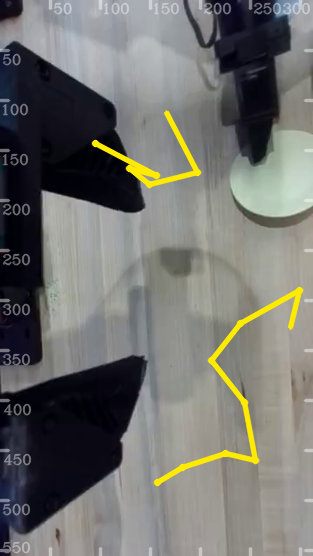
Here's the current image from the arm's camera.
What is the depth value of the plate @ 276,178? Maybe 377 mm.
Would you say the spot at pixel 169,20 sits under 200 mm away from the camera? No
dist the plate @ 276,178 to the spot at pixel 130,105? Approximately 215 mm.
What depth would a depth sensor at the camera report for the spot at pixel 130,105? Somewhere near 425 mm.
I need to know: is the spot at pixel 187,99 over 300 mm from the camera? Yes
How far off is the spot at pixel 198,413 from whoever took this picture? It's roughly 410 mm from the lens.
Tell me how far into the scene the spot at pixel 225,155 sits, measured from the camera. About 403 mm from the camera.
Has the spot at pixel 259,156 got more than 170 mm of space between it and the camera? Yes
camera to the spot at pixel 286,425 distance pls Approximately 391 mm.
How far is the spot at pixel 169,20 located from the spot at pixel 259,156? I get 228 mm.
